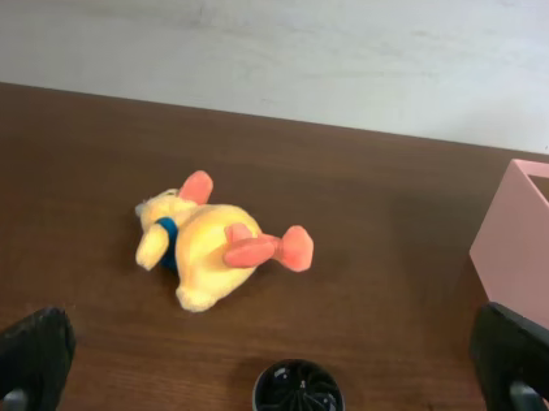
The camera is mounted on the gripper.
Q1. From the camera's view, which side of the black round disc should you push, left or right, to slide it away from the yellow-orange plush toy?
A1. left

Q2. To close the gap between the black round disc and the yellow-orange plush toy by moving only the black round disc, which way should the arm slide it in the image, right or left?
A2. left

